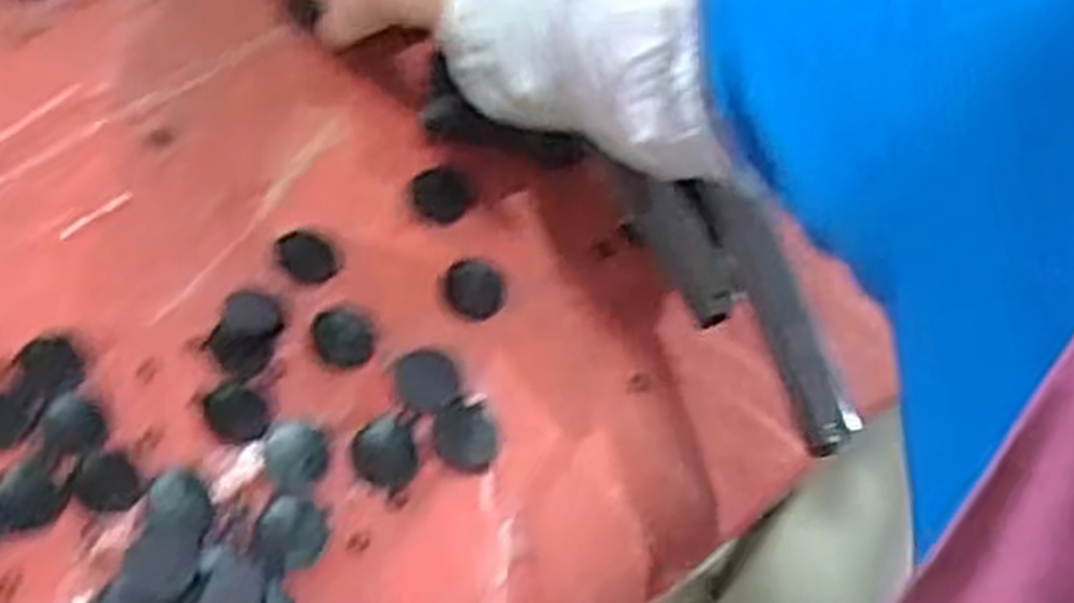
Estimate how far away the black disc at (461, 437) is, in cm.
59.5
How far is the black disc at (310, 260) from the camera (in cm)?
65.3
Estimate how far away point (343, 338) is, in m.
0.622
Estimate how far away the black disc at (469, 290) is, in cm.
64.7
